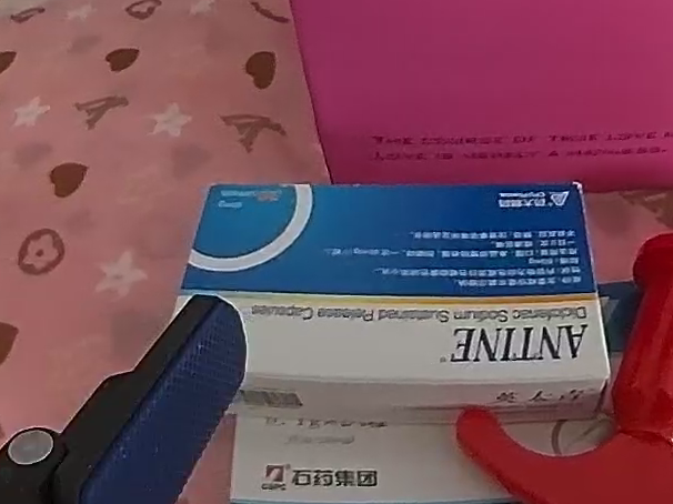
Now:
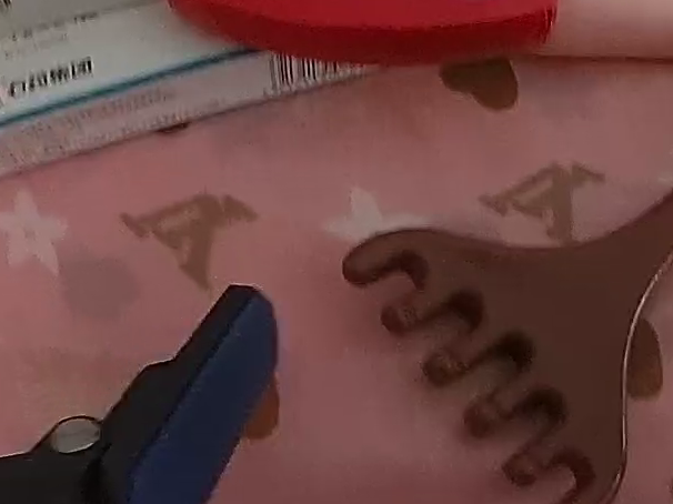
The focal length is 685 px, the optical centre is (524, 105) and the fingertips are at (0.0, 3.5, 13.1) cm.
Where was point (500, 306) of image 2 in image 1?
out of view
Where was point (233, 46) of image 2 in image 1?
[514, 495]
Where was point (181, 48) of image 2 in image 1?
[463, 481]
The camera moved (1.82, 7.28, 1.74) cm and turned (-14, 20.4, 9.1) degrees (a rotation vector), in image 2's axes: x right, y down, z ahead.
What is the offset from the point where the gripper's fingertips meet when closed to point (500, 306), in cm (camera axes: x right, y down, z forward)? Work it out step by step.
Match in image 1: out of view, so can't triangulate
Depth: about 12.7 cm
Right of the camera: about -0.5 cm
Down from the camera: about 3.9 cm
From the fingertips = (right, down, depth) - fingertips = (-0.5, 3.9, 12.7) - (0.0, 3.5, 13.1) = (-0.5, 0.4, -0.4) cm
Between the fingers? yes
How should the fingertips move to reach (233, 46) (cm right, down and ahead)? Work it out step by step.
Match in image 1: (514, 495)
Lens distortion: too large to triangulate
Depth: about 13.9 cm
Right of the camera: about -6.3 cm
Down from the camera: about -1.3 cm
From the fingertips = (right, down, depth) - fingertips = (-6.3, -1.3, 13.9) - (0.0, 3.5, 13.1) = (-6.3, -4.8, 0.8) cm
Between the fingers? no
